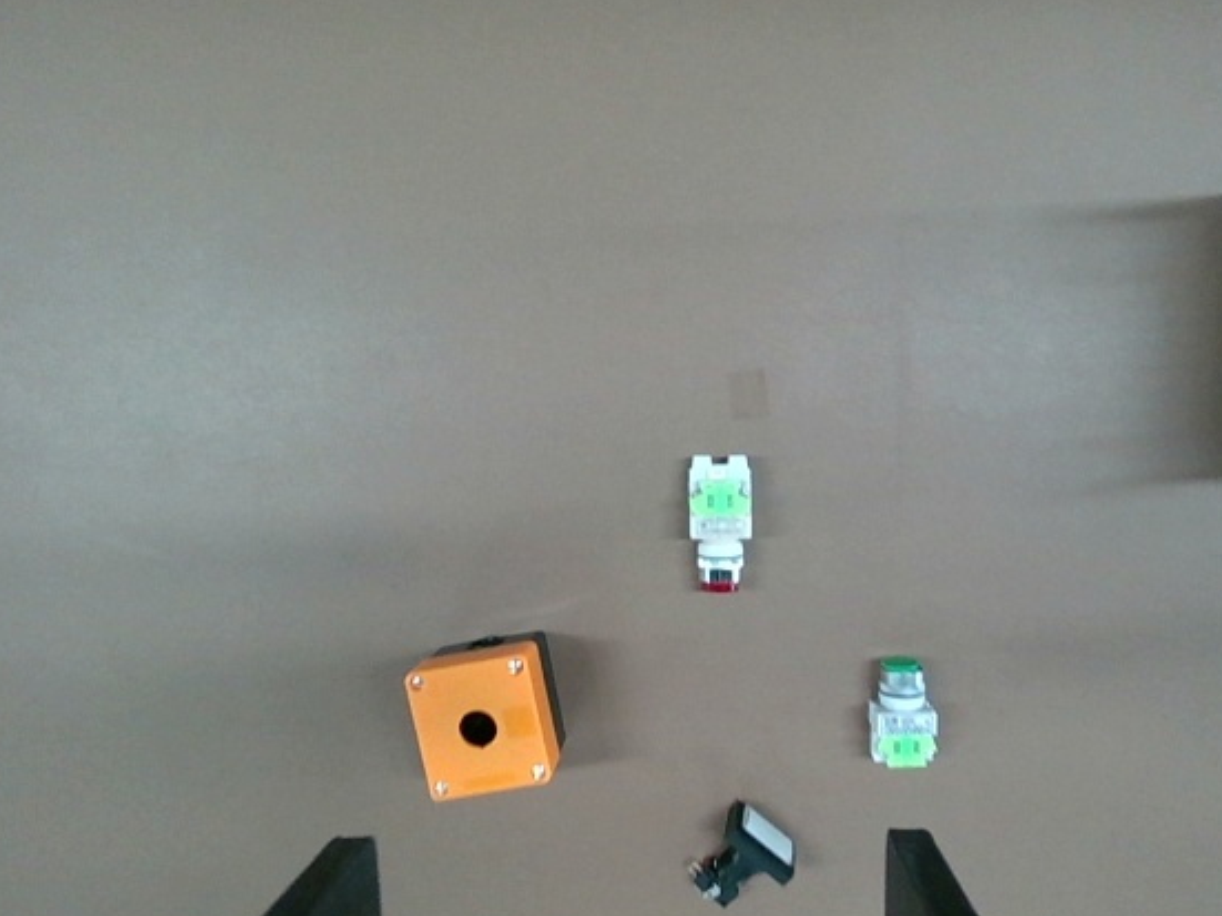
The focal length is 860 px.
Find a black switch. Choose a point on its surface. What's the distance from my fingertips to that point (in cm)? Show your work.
Where the fingertips would meet: pixel (638, 853), depth ≈ 16.4 cm
Black switch: pixel (746, 855), depth ≈ 53.1 cm
Ahead = object depth − fingertip depth = 53.1 − 16.4 = 36.7 cm
Right of the fingertips ≈ 4.4 cm
Down from the fingertips ≈ 14.0 cm
Distance = √(ahead² + right² + down²) = √(36.7² + 4.4² + 14.0²) = 39.5 cm
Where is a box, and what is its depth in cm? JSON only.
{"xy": [484, 719], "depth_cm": 50.1}
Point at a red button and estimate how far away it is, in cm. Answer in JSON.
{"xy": [721, 515], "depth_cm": 51.4}
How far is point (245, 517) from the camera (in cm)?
53.9
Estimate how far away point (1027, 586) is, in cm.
54.5
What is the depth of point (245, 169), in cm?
51.5
